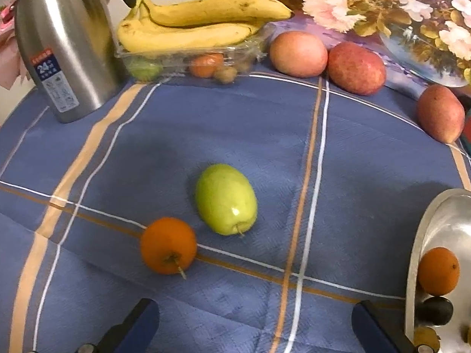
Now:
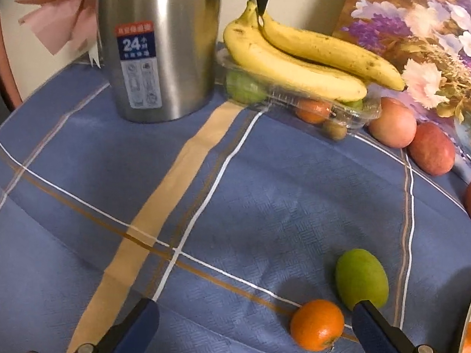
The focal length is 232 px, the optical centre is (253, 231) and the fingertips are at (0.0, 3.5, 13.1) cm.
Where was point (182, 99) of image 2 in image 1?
[99, 93]
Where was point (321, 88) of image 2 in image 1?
[196, 42]
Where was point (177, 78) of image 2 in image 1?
[90, 79]
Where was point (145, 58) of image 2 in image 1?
[54, 74]
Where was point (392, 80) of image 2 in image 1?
[272, 10]
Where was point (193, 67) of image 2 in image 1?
[97, 67]
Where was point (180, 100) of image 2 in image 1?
[97, 94]
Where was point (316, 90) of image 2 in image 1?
[193, 45]
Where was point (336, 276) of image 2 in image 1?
[195, 195]
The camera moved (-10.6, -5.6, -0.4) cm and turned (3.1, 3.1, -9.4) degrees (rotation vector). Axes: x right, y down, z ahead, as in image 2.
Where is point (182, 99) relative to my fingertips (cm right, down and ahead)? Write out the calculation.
In image 1: (99, 93)
Lens distortion: too large to triangulate
Estimated depth: about 20.3 cm
Right of the camera: about -7.2 cm
Down from the camera: about -13.6 cm
From the fingertips = (right, down, depth) - fingertips = (-7.2, -13.6, 20.3) - (0.0, 3.5, 13.1) = (-7.2, -17.1, 7.2) cm
If I closed now, would that point be between the fingertips? no
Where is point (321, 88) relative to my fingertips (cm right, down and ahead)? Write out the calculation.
In image 1: (196, 42)
Lens distortion: too large to triangulate
Estimated depth: about 19.1 cm
Right of the camera: about 6.8 cm
Down from the camera: about -14.2 cm
From the fingertips = (right, down, depth) - fingertips = (6.8, -14.2, 19.1) - (0.0, 3.5, 13.1) = (6.8, -17.7, 6.0) cm
If I closed now, would that point be between the fingertips? no
